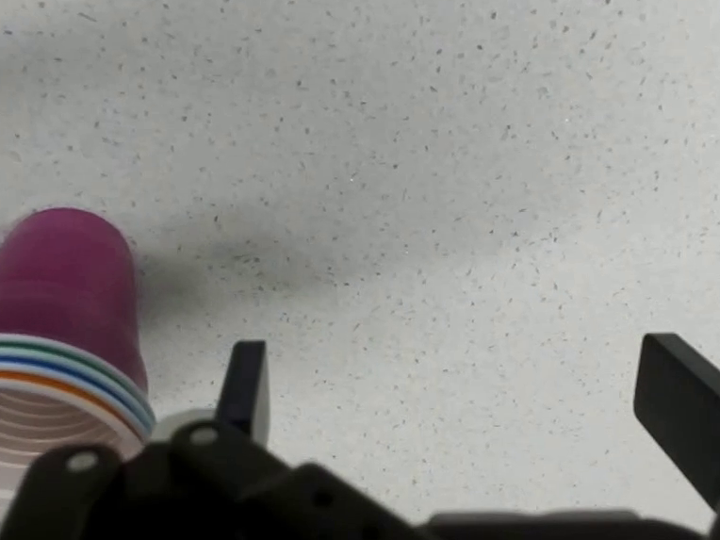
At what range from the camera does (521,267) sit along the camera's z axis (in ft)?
1.191

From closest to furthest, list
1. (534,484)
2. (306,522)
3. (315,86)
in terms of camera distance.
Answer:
1. (306,522)
2. (315,86)
3. (534,484)

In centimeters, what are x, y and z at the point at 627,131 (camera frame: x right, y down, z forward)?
(12.5, -6.5, 33.5)

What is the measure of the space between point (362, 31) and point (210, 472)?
22.7cm

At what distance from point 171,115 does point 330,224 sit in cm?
8.8

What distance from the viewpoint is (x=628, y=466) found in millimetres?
477

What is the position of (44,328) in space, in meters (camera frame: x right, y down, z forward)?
(-0.097, 0.018, 0.206)

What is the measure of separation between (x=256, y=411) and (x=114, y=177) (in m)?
0.206

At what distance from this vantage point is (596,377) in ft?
1.379

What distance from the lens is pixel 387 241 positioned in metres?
0.340

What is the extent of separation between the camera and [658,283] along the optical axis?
1.268 ft

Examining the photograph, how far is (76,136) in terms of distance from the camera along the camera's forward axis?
289mm

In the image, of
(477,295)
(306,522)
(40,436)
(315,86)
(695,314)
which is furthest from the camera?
(695,314)

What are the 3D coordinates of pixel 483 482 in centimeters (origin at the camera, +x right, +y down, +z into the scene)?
(8.1, 14.0, 45.4)

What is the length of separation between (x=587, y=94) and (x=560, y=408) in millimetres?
197

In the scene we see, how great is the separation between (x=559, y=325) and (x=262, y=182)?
187 mm

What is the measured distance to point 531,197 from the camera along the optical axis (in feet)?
1.120

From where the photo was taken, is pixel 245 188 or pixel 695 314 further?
pixel 695 314

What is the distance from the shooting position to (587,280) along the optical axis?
0.376m

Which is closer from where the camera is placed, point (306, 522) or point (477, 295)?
point (306, 522)

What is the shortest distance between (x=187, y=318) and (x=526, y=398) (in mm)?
207

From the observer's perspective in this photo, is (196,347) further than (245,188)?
Yes

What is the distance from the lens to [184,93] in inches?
11.38
